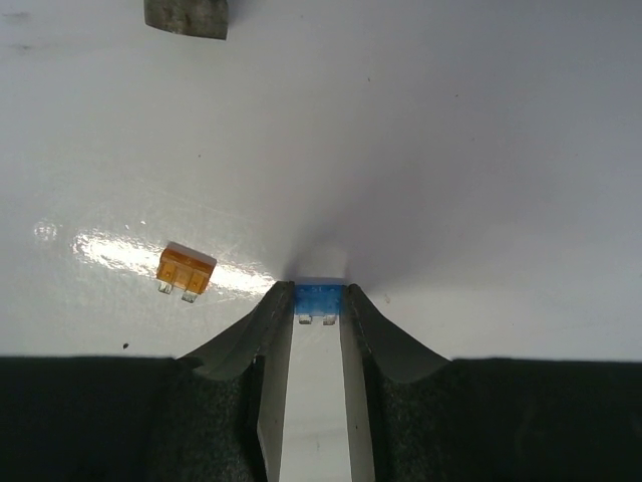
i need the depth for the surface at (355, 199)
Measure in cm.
about 13.4 centimetres
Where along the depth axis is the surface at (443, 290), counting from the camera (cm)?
about 15.2 centimetres
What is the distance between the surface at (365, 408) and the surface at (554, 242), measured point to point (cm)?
about 11.4 centimetres
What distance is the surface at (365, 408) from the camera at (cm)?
about 6.1 centimetres
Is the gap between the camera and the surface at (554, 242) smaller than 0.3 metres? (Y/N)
Y
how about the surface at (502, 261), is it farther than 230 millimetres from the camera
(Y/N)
N
